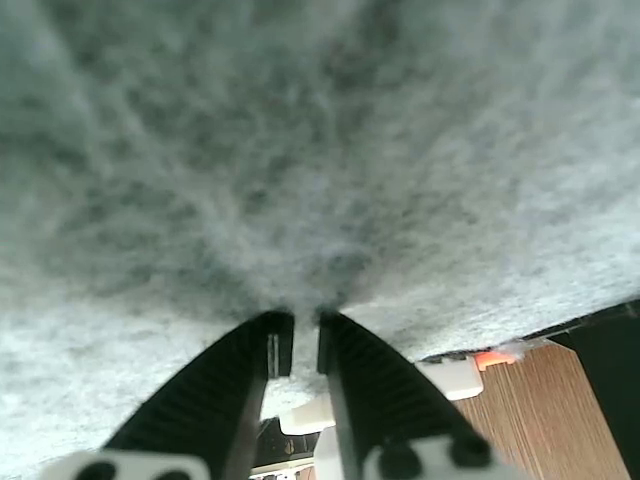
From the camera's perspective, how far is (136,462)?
0.243 feet

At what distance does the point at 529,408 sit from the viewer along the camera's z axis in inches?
16.01

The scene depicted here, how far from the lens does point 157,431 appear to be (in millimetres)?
82

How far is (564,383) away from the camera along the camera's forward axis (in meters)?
0.38

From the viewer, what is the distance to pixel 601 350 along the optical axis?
0.21 m

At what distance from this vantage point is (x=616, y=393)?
208 mm
